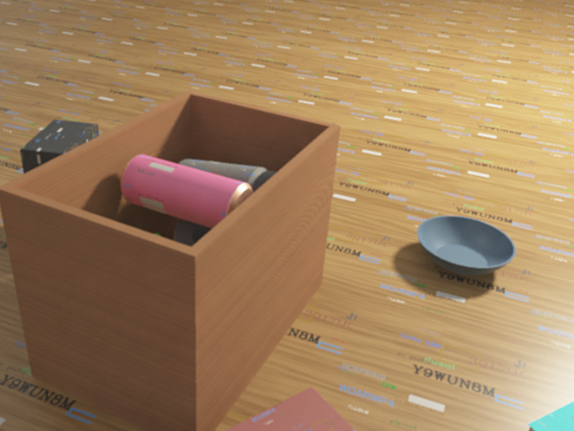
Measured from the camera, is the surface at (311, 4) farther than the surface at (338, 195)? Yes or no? yes
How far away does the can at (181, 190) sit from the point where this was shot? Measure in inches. ~24.3 inches
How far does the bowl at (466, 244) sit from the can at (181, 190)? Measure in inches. ~18.4 inches
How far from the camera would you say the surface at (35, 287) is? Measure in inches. ~22.3 inches
